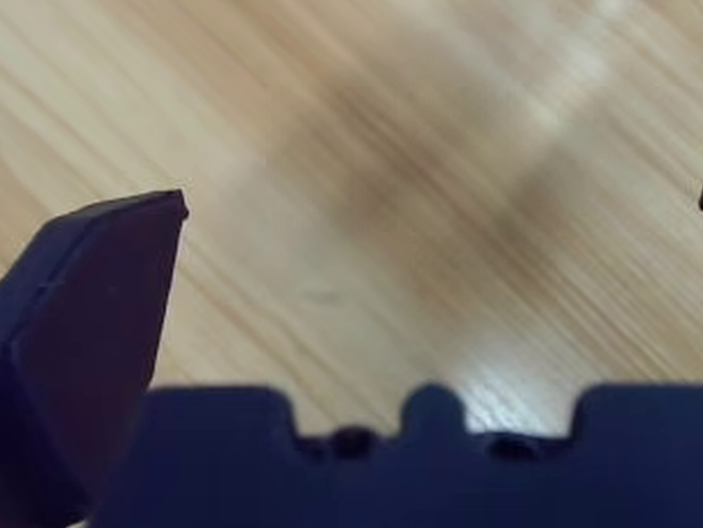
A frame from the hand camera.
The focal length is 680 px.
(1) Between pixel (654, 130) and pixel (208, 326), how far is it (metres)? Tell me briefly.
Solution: Straight-line distance, pixel (208, 326) to pixel (654, 130): 0.179 metres.
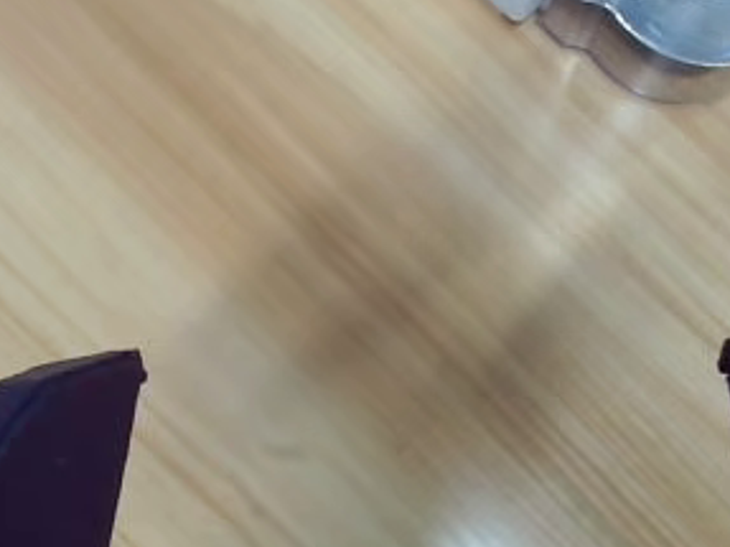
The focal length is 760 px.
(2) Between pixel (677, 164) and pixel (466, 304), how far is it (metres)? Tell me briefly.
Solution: Straight-line distance, pixel (466, 304) to pixel (677, 164): 0.084 metres.
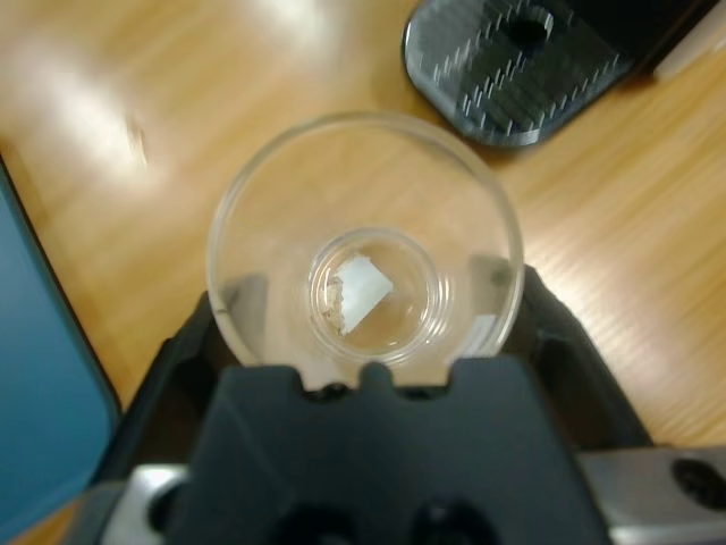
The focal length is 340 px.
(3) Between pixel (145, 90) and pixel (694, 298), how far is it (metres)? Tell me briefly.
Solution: Straight-line distance, pixel (694, 298) to pixel (145, 90): 0.292 metres.
